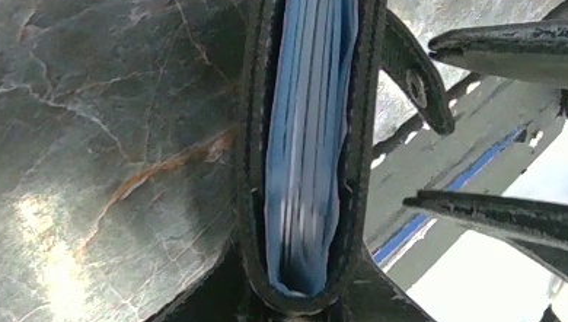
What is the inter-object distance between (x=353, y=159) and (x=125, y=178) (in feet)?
0.21

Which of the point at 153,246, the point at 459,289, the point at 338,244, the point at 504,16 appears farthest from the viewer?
the point at 459,289

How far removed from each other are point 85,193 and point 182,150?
26 millimetres

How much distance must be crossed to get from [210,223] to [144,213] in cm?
2.6

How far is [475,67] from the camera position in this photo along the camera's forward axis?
14.9 centimetres

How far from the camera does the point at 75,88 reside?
0.12m

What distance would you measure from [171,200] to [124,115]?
3.2 cm

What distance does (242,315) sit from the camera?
8.7 cm

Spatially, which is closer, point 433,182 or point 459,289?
point 433,182

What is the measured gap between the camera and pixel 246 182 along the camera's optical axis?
0.09 meters

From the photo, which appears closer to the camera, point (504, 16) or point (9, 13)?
point (9, 13)

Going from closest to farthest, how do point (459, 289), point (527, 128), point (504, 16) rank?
point (504, 16) → point (527, 128) → point (459, 289)

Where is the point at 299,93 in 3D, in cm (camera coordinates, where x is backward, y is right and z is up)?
(-9.6, 0.2, 1.0)

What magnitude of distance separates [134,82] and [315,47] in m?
0.05

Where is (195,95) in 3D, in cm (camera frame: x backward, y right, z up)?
(-14.4, -2.0, 1.5)

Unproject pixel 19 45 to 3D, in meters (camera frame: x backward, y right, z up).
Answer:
(-0.106, -0.044, 0.019)

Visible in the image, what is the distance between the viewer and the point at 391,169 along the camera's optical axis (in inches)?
9.62

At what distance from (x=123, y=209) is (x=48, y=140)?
30mm

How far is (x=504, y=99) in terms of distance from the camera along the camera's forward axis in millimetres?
299

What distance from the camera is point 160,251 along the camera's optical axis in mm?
162

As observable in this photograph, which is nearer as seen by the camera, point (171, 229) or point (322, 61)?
point (322, 61)

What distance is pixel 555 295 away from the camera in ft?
2.67

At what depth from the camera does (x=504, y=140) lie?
32.7 cm
